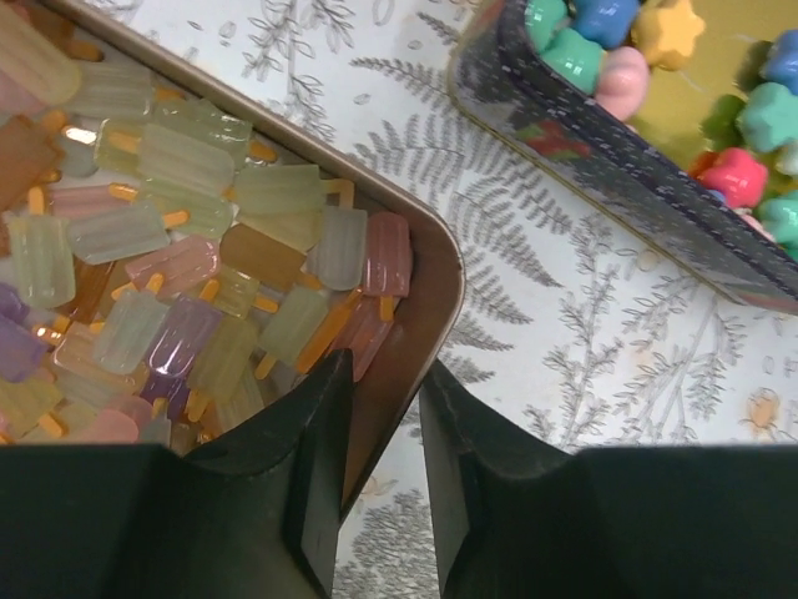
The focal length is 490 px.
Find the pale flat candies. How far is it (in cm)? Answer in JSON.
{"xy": [187, 237], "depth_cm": 14.2}
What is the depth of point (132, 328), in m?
0.140
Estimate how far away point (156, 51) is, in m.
0.117
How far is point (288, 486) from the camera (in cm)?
6.2
